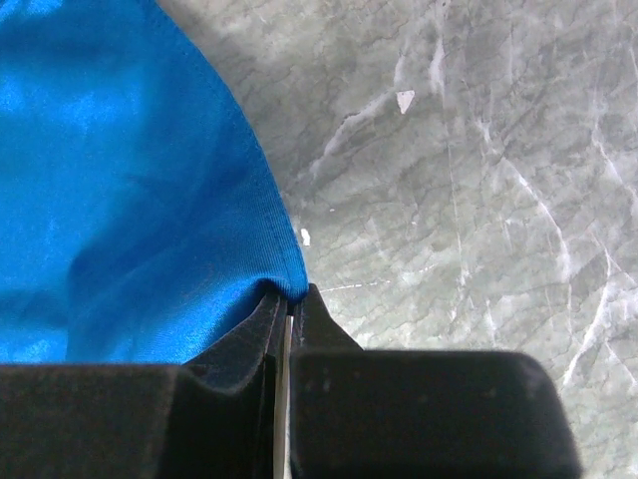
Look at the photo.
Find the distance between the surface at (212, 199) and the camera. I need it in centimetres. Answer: 19.6
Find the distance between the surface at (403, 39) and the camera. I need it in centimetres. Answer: 18.0
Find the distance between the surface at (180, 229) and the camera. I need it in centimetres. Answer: 20.0
